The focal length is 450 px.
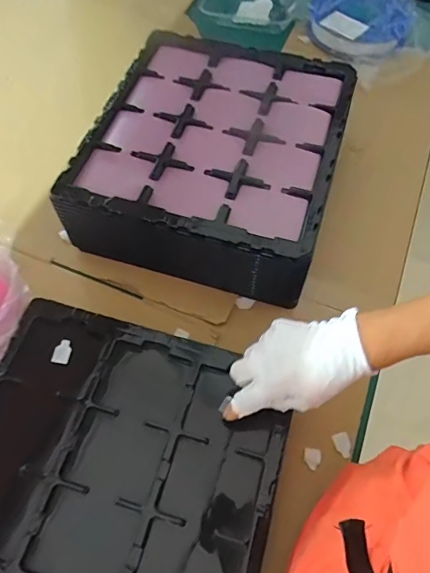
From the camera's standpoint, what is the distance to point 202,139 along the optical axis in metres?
0.621

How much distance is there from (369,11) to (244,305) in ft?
2.145

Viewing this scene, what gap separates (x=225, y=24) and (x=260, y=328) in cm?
63.7

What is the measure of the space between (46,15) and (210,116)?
24.10 inches

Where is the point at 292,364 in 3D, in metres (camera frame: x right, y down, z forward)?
(0.073, 0.073, 0.427)

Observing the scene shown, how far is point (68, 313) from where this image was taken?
0.542 m

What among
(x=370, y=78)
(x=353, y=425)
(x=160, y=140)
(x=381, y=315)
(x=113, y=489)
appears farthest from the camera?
(x=370, y=78)

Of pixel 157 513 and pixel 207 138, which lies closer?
pixel 157 513

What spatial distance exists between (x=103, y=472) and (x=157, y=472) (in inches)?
2.22

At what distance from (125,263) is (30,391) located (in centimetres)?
22.1

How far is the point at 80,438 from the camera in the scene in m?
0.485

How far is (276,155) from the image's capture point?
608mm

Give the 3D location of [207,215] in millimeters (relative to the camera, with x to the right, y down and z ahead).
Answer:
(-9, -86, 551)

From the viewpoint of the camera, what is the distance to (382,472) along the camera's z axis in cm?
41.2

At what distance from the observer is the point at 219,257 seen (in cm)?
56.8

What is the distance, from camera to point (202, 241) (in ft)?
1.803

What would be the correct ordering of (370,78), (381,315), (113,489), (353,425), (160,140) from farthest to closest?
(370,78) → (160,140) → (353,425) → (113,489) → (381,315)

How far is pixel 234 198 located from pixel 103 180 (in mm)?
174

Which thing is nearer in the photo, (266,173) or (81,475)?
(81,475)

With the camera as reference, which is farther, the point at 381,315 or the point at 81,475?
the point at 81,475

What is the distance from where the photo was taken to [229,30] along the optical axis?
88.8cm

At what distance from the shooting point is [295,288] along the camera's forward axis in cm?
58.2

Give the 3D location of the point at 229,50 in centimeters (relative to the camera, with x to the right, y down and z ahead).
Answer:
(2.3, -36.3, 69.5)
